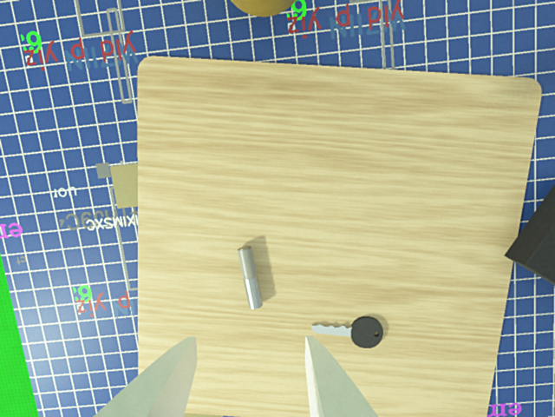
Q: so is the key left of the tool tip or what
A: no
Q: What's the range from the camera to the key in cm? Just the number.
A: 25.1
Q: Relative to my fingertips, how far to the side is the battery in cm?
A: 0.8 left
